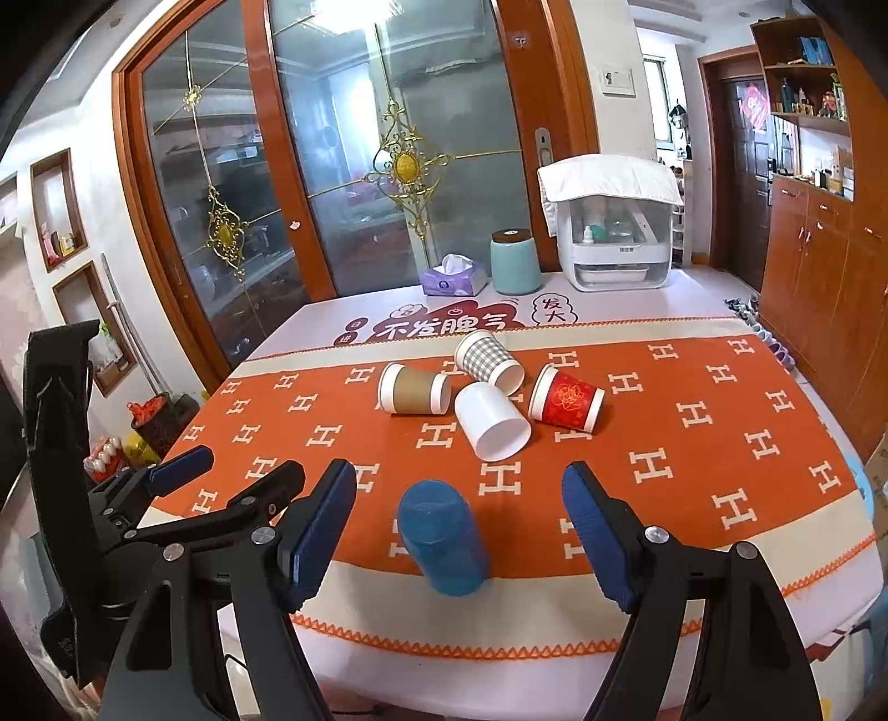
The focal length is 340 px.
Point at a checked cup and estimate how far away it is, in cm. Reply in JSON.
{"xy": [489, 361], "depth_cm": 45.5}
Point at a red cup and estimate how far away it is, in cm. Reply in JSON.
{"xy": [566, 401], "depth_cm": 37.3}
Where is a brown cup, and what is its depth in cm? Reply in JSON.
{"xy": [415, 390], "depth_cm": 44.3}
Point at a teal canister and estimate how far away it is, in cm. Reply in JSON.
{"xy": [515, 262], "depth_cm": 70.0}
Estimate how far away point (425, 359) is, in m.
0.59
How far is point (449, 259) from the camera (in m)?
0.79
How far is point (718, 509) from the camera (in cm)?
26.4
